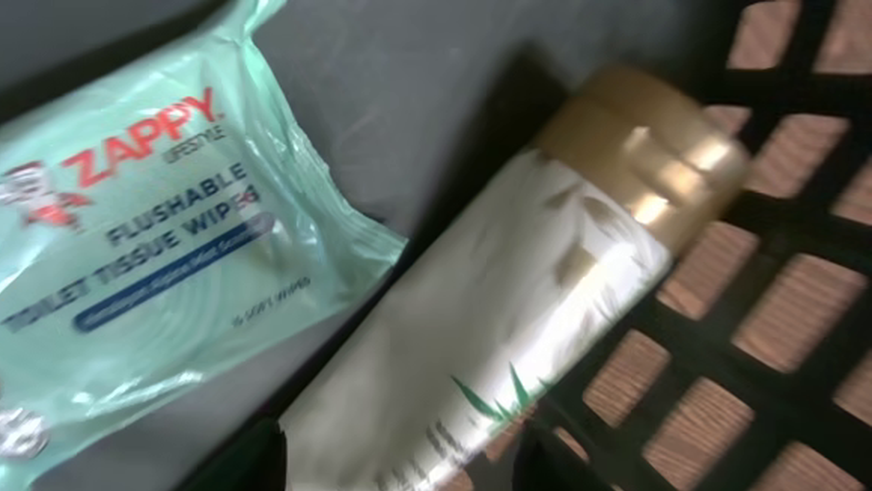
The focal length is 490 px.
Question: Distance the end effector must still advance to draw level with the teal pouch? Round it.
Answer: 0.04m.

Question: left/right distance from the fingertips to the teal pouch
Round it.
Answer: 0.06m to the left.

